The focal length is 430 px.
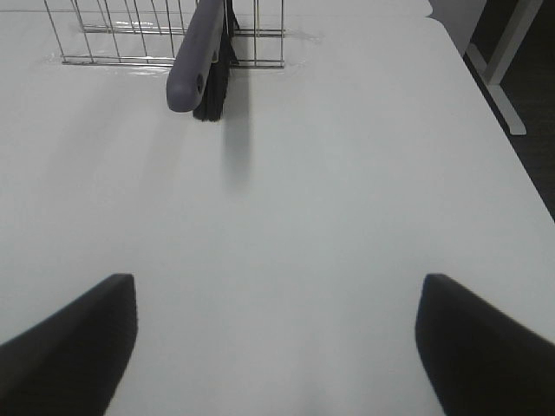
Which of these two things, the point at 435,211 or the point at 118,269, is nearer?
the point at 118,269

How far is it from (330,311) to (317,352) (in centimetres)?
3.7

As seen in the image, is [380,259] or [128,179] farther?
[128,179]

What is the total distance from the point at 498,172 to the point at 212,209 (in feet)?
1.033

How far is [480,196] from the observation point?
45.9 centimetres

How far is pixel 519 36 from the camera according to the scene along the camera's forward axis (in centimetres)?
152.0

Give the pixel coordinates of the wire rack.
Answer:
(114,31)

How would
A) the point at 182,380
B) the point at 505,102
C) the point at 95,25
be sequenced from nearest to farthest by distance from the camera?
the point at 182,380, the point at 95,25, the point at 505,102

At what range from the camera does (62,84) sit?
1.824 ft

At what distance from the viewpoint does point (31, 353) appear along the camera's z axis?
0.077 m

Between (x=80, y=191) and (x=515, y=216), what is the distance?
442 millimetres

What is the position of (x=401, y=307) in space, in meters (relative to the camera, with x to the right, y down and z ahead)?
(0.106, 0.098, 0.373)

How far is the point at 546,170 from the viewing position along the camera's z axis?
1488mm

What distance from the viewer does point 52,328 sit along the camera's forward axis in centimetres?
8.6

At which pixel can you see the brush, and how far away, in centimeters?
(202, 56), 38.5 centimeters

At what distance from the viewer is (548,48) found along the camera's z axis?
78.36 inches

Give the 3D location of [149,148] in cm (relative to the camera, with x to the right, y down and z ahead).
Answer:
(-14.4, -5.0, 48.9)

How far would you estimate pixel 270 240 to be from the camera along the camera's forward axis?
1.357 ft

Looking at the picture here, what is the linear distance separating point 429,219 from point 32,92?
0.492 m
